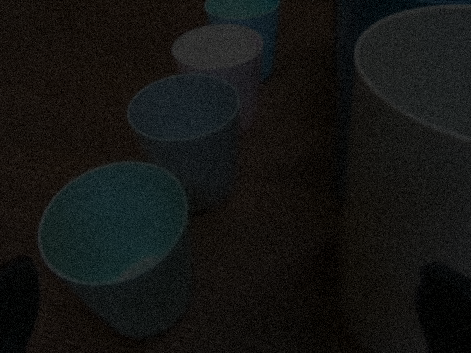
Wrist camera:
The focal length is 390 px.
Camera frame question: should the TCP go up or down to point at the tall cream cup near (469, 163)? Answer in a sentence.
In the camera picture, the jaws need to travel toward the tall cream cup near (469, 163) by going up.
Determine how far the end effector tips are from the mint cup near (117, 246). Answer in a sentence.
Distance from the claw tips to the mint cup near (117, 246) is estimated at 6.8 inches.
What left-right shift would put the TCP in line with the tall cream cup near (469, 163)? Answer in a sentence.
Relative to the jaws, the side-to-side position of the tall cream cup near (469, 163) is 2.4 inches right.
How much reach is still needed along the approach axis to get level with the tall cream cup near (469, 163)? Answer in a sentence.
For the fingertips to be even with the tall cream cup near (469, 163), the arm must advance 0.6 inches.
